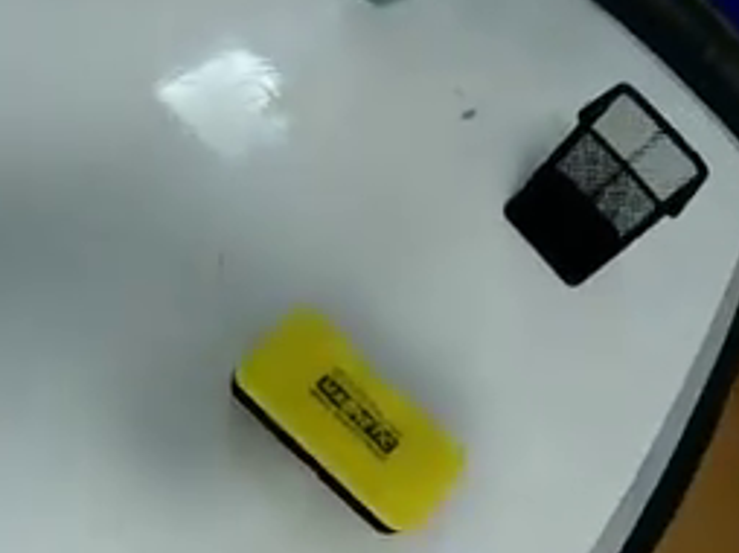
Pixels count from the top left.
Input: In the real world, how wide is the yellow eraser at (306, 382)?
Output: 2.0 in.
